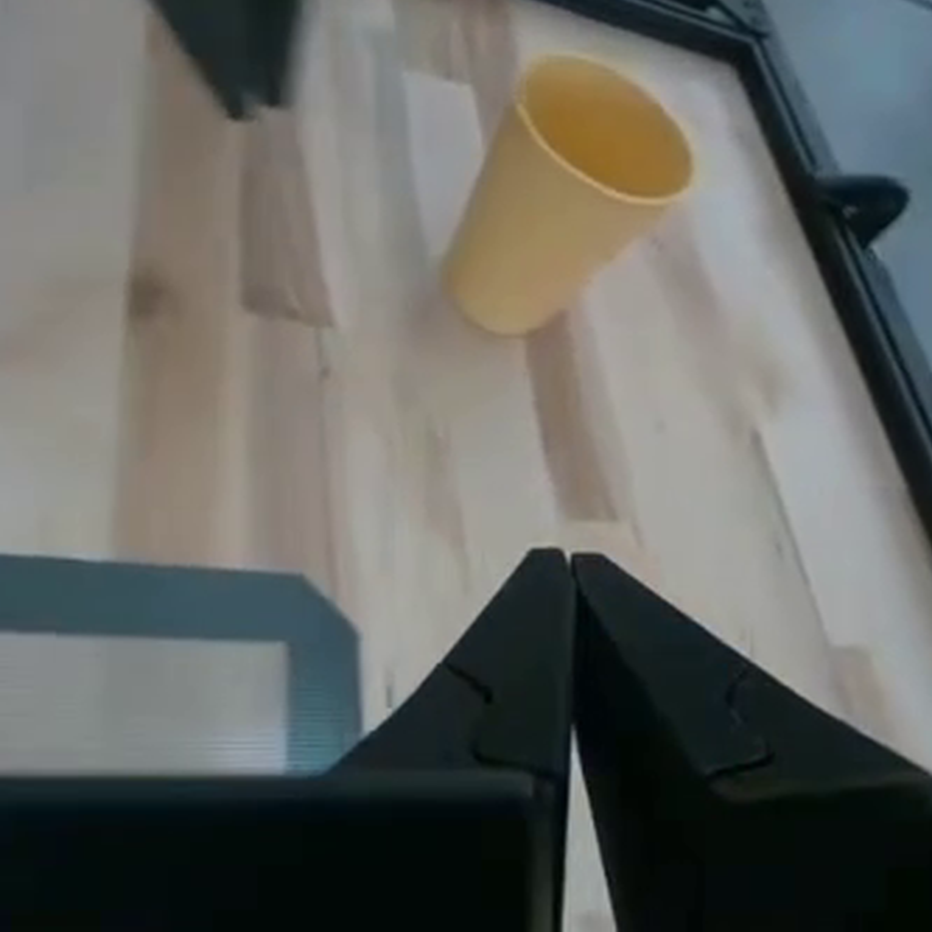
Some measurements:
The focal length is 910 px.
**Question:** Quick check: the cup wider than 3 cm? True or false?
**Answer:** True

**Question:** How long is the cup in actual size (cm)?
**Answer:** 12.0 cm

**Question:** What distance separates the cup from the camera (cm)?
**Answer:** 33.3 cm

